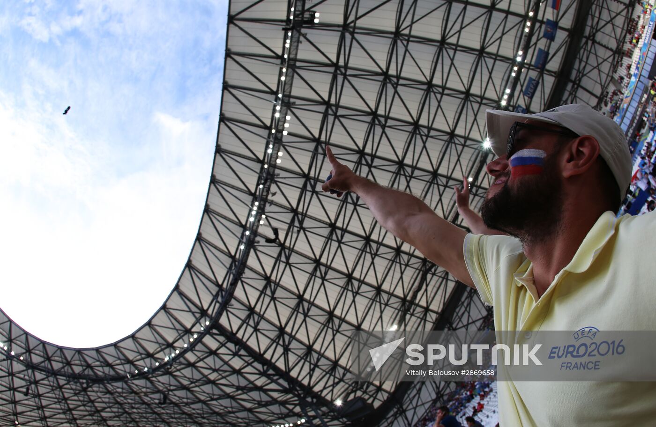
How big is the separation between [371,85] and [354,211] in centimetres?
652

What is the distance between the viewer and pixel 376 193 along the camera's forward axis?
2.66 m

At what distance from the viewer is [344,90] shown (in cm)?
1967

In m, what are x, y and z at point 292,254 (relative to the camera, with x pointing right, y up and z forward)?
(-2.02, -2.31, 24.73)

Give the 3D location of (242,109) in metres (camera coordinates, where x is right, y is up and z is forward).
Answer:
(-4.11, 4.99, 21.09)

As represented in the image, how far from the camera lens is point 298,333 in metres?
26.8

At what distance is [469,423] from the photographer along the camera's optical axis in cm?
923

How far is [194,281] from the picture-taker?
27.2 meters

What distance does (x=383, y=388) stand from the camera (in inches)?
1156

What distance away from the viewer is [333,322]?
2580cm

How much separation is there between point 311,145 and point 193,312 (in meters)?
14.1

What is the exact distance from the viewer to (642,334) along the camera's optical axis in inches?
48.0

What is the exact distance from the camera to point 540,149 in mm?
1961

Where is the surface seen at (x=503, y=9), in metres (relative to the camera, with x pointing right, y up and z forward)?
(7.05, 8.21, 17.62)

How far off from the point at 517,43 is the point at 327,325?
57.7ft

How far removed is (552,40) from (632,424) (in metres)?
19.8

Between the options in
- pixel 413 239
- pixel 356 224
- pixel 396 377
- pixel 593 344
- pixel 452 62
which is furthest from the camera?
pixel 396 377

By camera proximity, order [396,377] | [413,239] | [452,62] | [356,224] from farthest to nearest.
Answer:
1. [396,377]
2. [356,224]
3. [452,62]
4. [413,239]

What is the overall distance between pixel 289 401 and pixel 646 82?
27293mm

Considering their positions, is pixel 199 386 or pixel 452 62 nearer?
pixel 452 62

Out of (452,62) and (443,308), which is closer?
(452,62)

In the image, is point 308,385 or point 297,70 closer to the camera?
point 297,70

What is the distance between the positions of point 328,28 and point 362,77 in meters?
2.45
